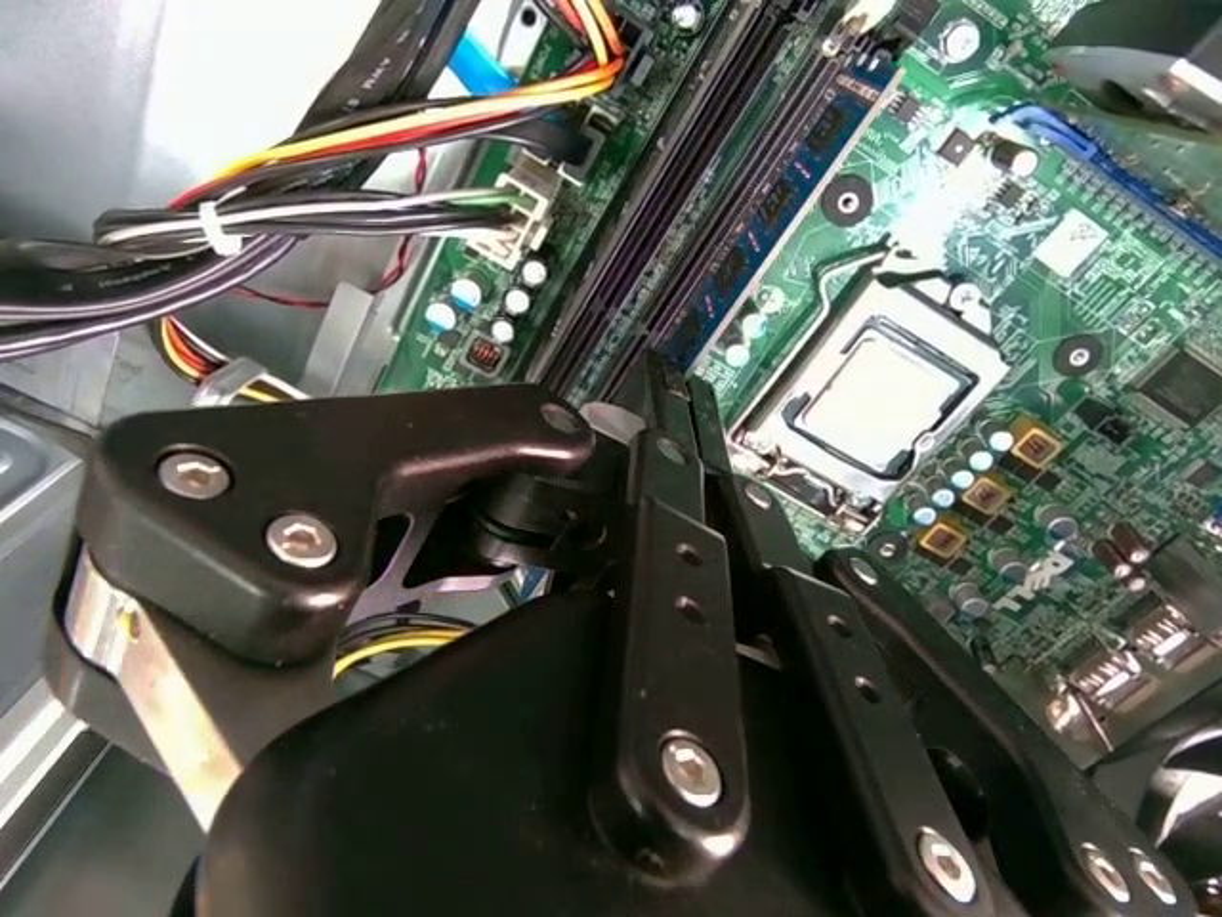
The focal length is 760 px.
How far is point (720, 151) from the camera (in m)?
0.17
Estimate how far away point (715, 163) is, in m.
0.17
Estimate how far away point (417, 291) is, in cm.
20.4
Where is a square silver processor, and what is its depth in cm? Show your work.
Position in the image: (888, 377)
Opposite edges: (784, 487), (965, 285)
Span in pixels = √((965 - 784)² + (487 - 285)²) = 271 px
Real span ≈ 7.1 cm
Distance from the camera = focal length × real span / span in pixels = 760 × 7.1 / 271 = 19.9 cm
